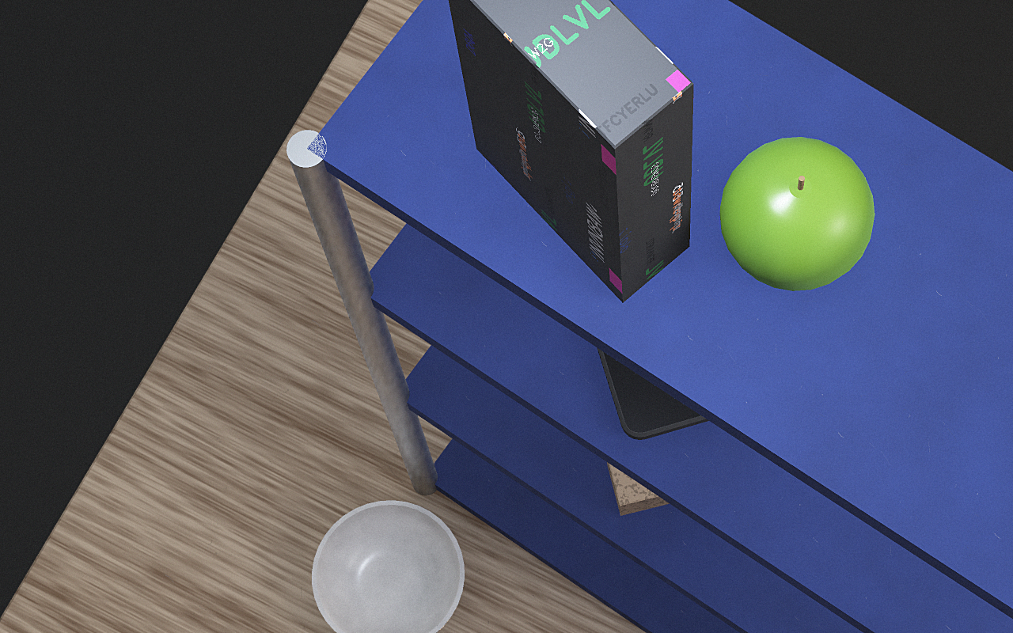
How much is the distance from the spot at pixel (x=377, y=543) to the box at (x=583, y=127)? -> 2.5 feet.
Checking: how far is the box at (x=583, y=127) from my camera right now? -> 3.0 feet.
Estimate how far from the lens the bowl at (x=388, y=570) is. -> 5.3 feet.
